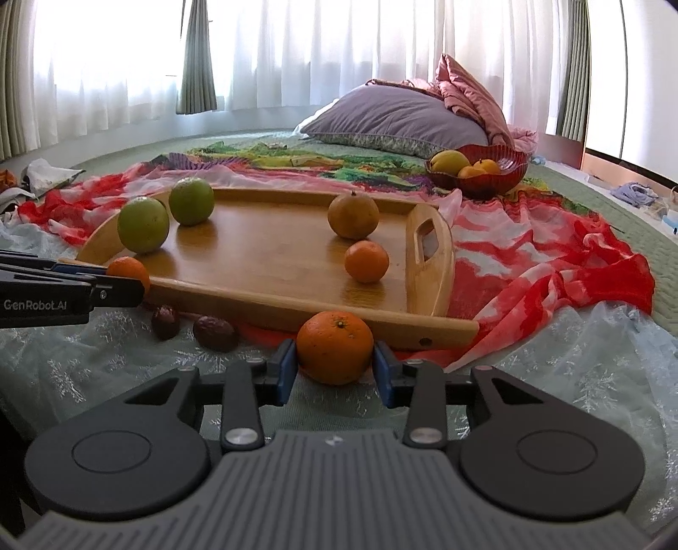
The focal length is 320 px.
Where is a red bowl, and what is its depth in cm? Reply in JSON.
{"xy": [504, 153], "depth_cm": 60.0}
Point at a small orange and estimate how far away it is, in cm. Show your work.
Location: (365, 258)
Edges: (350, 246), (382, 277)
Size in the image = sqrt((382 - 350)^2 + (277 - 246)^2) = 45 px
Physical size: about 3.5 cm
Distance from the camera = focal length * physical size / size in the image = 320 * 3.5 / 45 = 24.9 cm
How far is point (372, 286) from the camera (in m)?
0.246
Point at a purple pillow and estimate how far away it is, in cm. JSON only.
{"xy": [401, 121], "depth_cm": 93.1}
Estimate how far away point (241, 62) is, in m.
1.536
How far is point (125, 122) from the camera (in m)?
1.183
